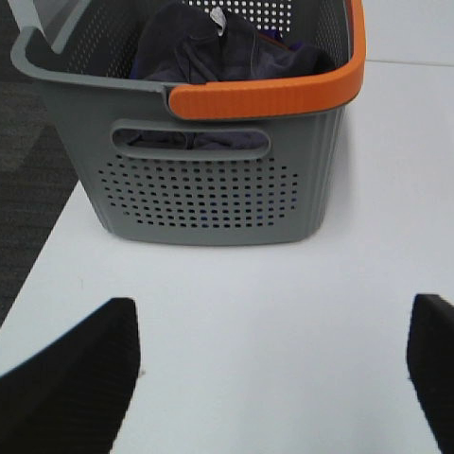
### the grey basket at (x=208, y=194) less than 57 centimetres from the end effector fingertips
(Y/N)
Y.

